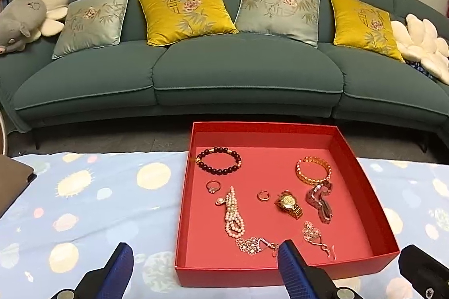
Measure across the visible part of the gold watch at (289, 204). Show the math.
True size ≈ 4.0 cm
Endpoints: (279, 194), (301, 216)
Size in the image = √((301 - 279)² + (216 - 194)²) = 31 px
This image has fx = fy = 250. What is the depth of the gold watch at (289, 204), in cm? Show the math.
Distance = focal length · true size / size in the image = 250 · 4.0 / 31 = 32.3 cm
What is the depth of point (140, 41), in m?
1.028
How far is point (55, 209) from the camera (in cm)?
32.1
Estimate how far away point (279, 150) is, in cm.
39.2
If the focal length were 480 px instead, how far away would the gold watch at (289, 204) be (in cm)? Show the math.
Distance = focal length · true size / size in the image = 480 · 4.0 / 31 = 61.9 cm
